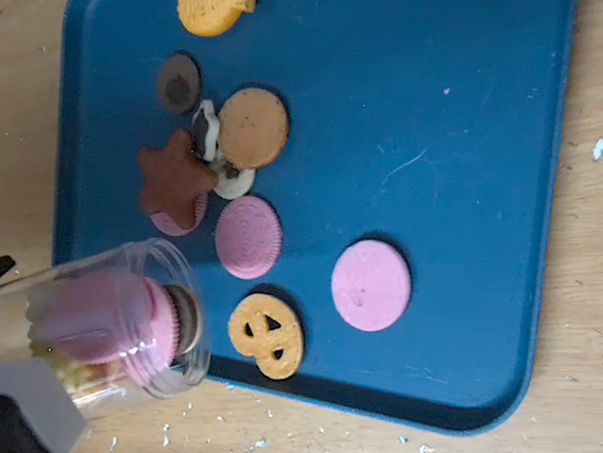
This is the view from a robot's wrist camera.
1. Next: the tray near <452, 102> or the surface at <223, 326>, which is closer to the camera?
The tray near <452, 102>
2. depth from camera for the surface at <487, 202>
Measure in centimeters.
Approximately 27.8 cm
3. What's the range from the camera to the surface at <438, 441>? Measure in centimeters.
Approximately 28.4 cm
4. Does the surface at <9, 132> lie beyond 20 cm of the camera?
Yep
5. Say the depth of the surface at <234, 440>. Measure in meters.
Approximately 0.344 m
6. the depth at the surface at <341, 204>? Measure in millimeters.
Approximately 315 mm
